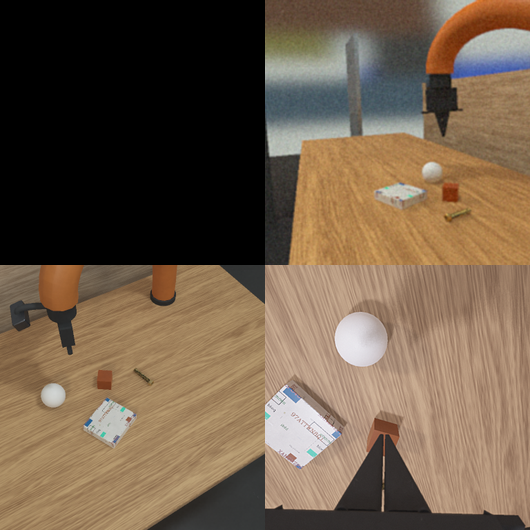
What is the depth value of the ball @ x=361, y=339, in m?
0.224
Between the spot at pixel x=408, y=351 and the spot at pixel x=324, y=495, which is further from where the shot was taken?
spot at pixel x=324, y=495
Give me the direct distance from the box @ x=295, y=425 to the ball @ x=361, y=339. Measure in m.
0.173
